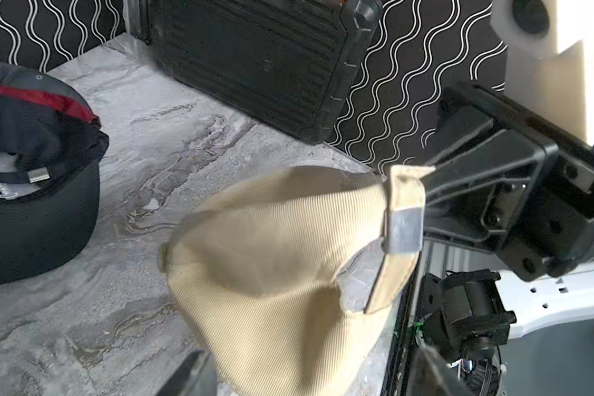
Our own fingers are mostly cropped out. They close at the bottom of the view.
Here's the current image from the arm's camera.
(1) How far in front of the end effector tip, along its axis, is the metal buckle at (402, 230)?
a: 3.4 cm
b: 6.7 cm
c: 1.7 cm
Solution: b
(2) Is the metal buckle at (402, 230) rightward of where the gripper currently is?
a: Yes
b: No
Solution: a
